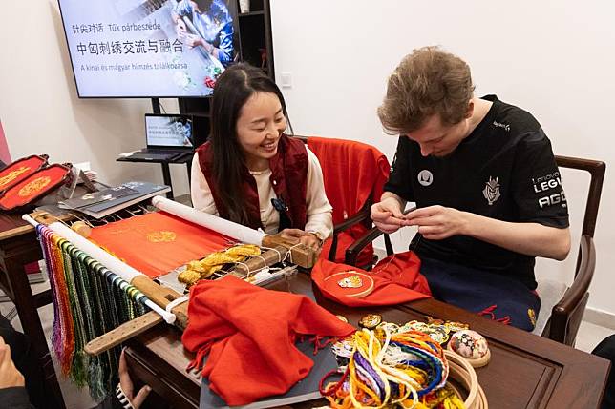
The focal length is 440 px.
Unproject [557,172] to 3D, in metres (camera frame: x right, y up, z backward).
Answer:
(0.63, 0.08, -1.12)

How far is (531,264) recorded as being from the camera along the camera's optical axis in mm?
1253

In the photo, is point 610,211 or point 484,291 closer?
point 484,291

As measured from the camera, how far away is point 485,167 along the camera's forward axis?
1.19 metres

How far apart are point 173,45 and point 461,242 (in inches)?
91.0

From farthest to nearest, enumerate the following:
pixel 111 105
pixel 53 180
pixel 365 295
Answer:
pixel 111 105
pixel 53 180
pixel 365 295

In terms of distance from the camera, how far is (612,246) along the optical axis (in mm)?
1933

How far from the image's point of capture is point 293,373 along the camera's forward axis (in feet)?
2.24

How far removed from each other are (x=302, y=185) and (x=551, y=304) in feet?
2.85

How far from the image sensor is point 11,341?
138cm

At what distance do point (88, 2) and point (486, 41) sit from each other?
247 centimetres

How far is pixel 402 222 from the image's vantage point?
3.84 ft

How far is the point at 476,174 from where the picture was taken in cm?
122

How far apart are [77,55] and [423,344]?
10.5 feet

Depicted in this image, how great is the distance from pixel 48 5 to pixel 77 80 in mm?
506

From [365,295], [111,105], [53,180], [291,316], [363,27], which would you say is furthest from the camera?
[111,105]

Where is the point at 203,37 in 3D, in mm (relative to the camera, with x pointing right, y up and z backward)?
(-624, 1007, -2672)

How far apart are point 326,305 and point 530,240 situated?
21.0 inches

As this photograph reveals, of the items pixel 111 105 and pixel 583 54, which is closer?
pixel 583 54

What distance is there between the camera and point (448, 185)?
50.5 inches

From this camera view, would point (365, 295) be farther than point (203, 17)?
No

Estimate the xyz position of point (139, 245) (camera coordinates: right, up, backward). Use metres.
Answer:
(-0.46, -0.11, -1.23)

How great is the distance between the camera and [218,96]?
1404 mm
